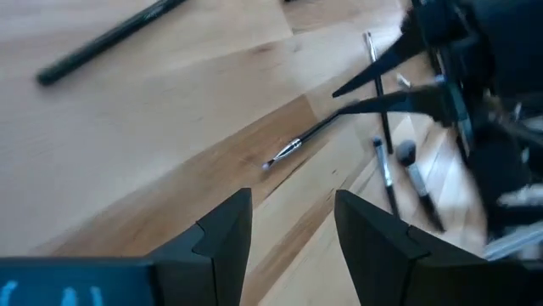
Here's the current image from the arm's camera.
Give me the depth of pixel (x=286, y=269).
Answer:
167 mm
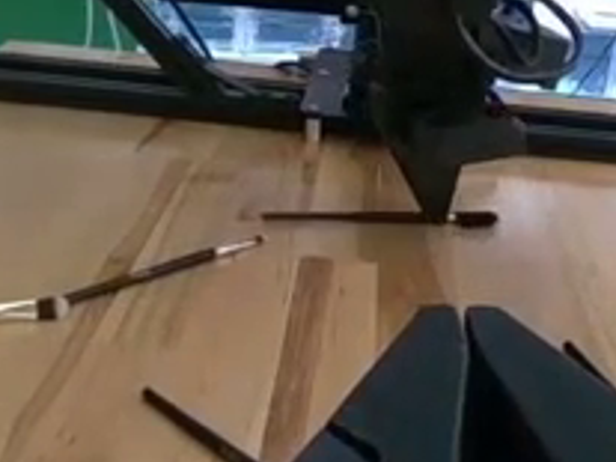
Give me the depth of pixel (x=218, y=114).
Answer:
755 mm
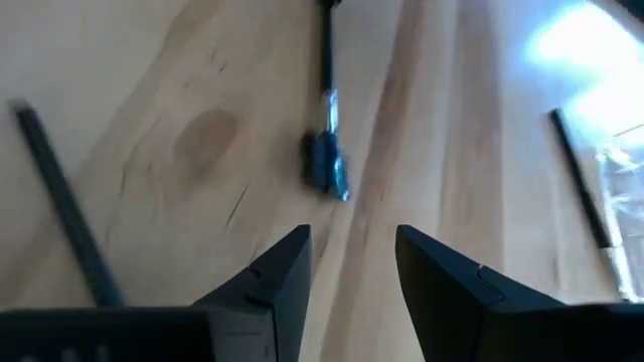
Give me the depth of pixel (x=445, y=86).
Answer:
200 mm
